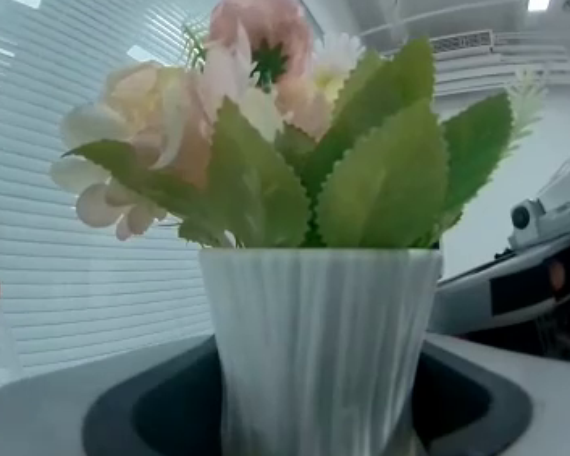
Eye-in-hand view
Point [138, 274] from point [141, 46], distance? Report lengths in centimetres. Approx. 54.0 cm
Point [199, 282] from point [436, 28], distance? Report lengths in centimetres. Approx. 335.9 cm
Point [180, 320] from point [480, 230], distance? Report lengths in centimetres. Approx. 257.6 cm
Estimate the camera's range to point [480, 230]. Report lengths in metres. Approx. 1.950 m
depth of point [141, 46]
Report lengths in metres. Approx. 0.475 m
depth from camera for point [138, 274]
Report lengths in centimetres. Approx. 48.4 cm
